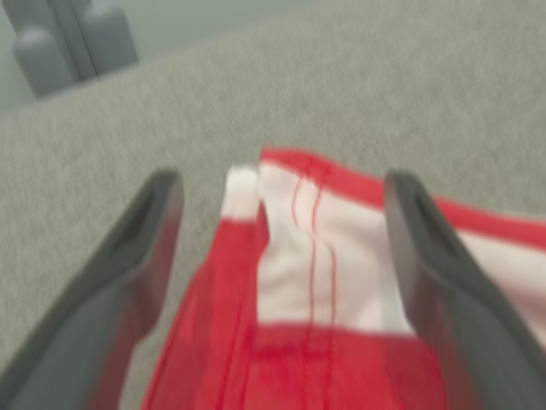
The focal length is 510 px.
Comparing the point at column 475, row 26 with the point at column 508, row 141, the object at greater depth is the point at column 475, row 26.
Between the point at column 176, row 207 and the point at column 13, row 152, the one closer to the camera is the point at column 176, row 207.
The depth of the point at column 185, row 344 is 0.130 metres.
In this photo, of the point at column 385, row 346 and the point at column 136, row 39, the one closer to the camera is the point at column 385, row 346.
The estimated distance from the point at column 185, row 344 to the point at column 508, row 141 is 0.123 metres.
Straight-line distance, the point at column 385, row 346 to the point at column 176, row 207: 0.058 metres.
